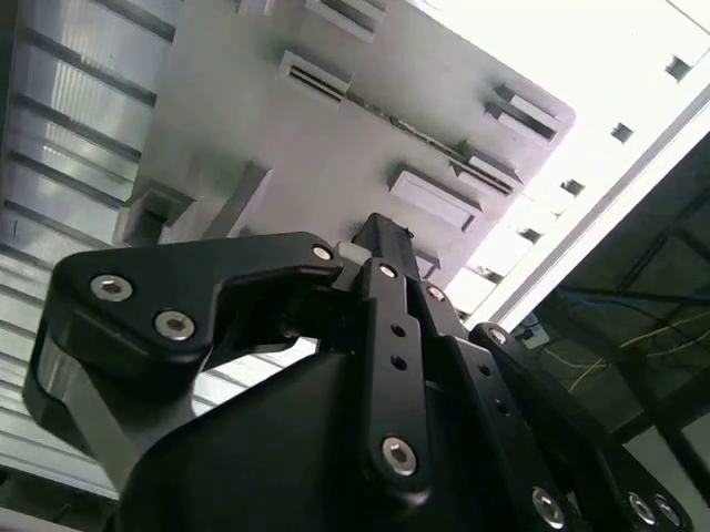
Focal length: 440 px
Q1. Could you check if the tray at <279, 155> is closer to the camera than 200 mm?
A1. no

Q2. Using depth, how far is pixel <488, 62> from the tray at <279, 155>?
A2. 129 mm

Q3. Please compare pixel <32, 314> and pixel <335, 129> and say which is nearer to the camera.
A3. pixel <335, 129>

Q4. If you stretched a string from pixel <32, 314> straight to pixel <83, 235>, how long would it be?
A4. 98 mm

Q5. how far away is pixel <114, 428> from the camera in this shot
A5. 66 mm

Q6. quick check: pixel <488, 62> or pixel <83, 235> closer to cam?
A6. pixel <488, 62>

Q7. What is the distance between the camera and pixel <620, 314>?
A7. 1290 mm

